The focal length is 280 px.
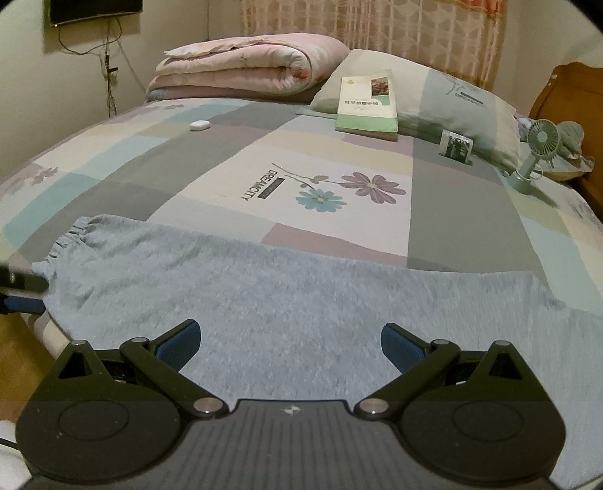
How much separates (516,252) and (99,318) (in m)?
0.551

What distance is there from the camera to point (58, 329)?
0.217 m

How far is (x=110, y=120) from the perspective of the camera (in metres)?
0.900

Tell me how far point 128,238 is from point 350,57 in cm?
91.8

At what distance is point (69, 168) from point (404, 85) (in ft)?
3.112

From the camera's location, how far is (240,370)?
8.15 inches

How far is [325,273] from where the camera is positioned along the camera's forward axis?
0.280 meters

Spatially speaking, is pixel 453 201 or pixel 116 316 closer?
pixel 116 316

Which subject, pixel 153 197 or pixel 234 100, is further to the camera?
pixel 234 100

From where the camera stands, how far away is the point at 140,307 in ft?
0.804

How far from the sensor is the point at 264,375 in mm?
205

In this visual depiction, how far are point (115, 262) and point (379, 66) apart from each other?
86.0cm

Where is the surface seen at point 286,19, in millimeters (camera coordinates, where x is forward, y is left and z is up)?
(1745, 58, 2052)

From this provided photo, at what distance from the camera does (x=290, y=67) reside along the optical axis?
822mm

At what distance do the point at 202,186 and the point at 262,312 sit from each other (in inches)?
10.57

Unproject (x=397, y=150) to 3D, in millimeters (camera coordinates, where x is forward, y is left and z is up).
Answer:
(588, -241, 254)

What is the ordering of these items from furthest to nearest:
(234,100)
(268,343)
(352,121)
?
(234,100)
(352,121)
(268,343)

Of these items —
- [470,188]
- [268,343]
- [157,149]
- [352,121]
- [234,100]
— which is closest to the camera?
[268,343]

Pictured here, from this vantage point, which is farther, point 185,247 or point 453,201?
point 453,201

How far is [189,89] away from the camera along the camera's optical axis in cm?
103.3

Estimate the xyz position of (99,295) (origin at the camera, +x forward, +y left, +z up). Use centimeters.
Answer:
(24.9, 20.8, -3.8)

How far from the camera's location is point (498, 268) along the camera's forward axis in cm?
30.5

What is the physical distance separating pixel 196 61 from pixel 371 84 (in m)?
0.747
